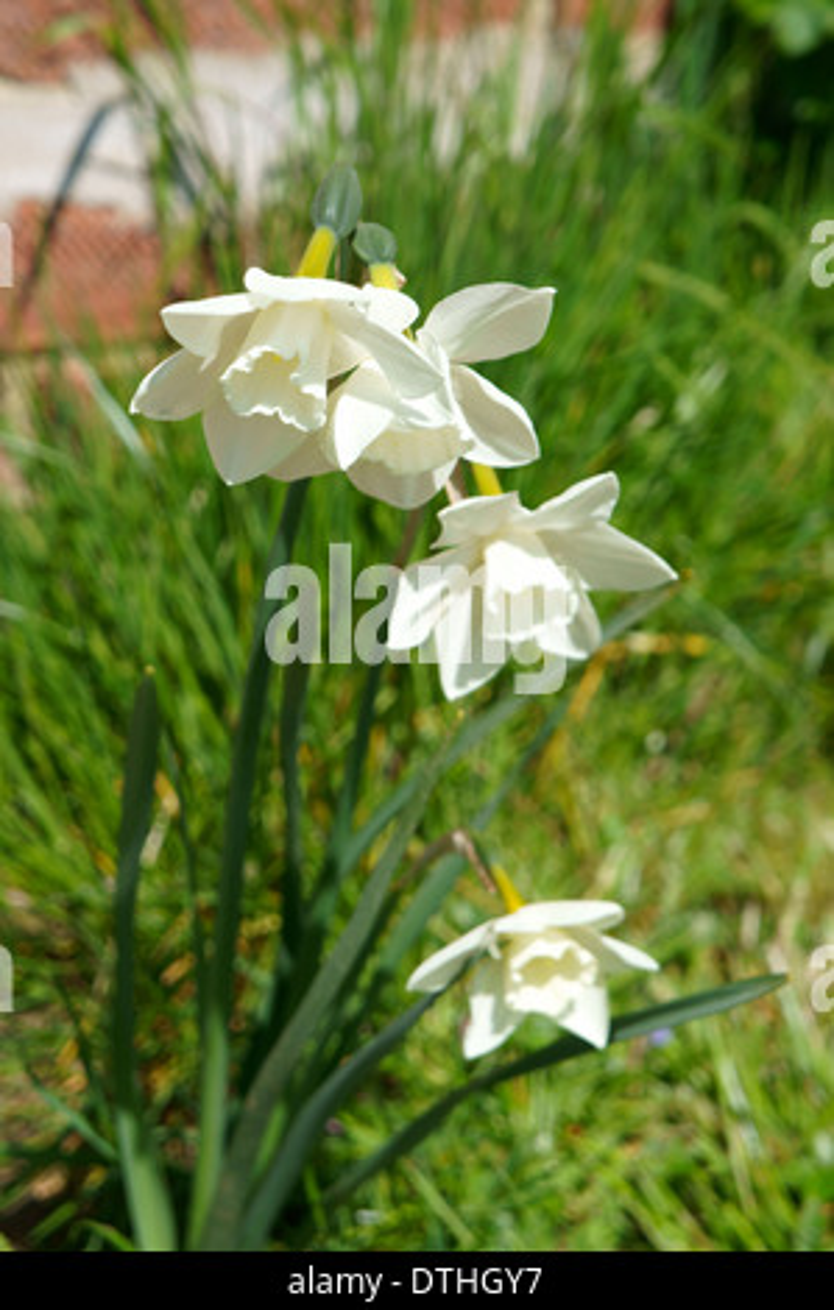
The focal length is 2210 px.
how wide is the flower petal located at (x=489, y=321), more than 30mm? no
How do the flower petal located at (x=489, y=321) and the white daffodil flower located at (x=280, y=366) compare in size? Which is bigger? white daffodil flower
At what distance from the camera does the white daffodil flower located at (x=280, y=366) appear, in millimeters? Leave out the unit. 408
